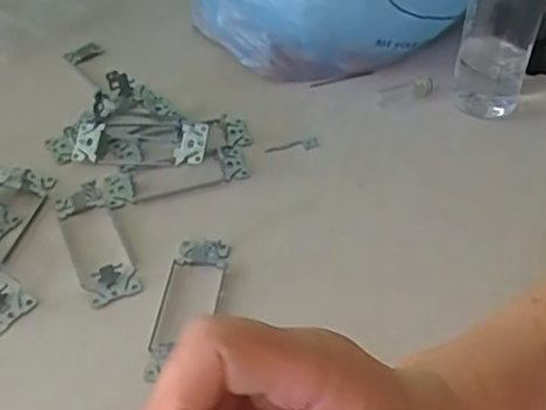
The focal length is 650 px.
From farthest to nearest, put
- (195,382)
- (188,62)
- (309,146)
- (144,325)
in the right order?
1. (188,62)
2. (309,146)
3. (144,325)
4. (195,382)

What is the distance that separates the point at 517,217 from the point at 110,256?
0.291m

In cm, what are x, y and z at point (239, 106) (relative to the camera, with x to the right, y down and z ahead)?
(-2.8, -8.2, 54.7)

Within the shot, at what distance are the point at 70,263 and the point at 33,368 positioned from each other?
7.7cm

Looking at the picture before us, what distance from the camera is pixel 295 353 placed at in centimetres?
22.9

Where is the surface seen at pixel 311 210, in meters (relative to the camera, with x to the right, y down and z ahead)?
(0.029, 0.004, 0.485)

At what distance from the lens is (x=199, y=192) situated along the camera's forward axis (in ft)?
1.608

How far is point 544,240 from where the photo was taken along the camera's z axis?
454 mm

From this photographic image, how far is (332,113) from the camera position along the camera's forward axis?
54.5 centimetres

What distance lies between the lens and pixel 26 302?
42.4cm

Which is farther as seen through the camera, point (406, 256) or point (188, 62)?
point (188, 62)

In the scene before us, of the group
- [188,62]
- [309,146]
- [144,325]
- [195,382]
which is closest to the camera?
[195,382]

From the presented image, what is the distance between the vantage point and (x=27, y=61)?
2.020ft

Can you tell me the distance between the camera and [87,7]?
64.5 centimetres

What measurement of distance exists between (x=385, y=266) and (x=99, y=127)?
9.66 inches

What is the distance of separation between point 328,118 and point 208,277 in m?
0.182

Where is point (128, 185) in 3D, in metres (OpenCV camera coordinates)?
(-0.107, -0.014, 0.494)

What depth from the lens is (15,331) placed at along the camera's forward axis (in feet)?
1.351

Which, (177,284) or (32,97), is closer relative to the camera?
(177,284)

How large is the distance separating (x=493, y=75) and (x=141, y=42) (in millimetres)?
314

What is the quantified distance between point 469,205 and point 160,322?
240mm

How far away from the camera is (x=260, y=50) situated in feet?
1.886

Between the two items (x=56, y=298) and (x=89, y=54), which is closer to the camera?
(x=56, y=298)
